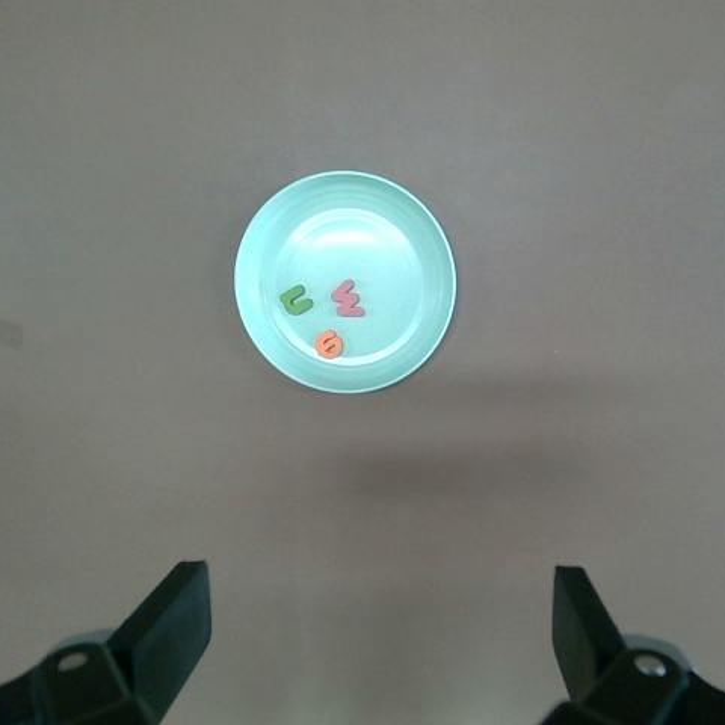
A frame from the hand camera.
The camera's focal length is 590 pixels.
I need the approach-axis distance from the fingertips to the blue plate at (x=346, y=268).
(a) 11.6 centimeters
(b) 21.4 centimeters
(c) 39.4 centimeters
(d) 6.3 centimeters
(c)

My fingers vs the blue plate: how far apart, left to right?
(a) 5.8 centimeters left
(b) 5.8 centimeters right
(a)

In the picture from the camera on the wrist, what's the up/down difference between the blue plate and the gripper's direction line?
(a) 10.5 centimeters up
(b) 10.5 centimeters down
(a)

